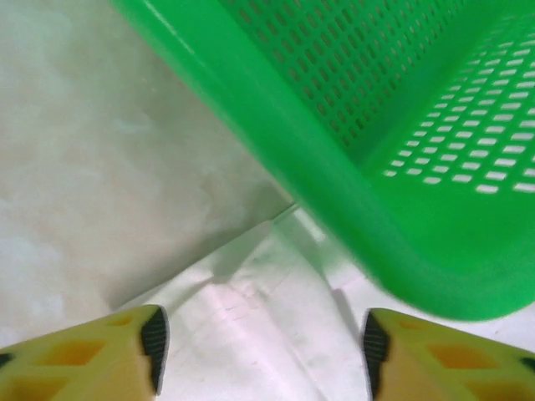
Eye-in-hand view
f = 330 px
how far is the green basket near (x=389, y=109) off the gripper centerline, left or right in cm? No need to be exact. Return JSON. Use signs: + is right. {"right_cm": 7}
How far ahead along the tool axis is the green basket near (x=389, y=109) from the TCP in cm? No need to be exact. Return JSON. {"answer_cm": 12}
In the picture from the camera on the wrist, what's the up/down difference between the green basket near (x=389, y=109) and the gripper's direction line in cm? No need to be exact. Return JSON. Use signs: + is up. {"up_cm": 4}
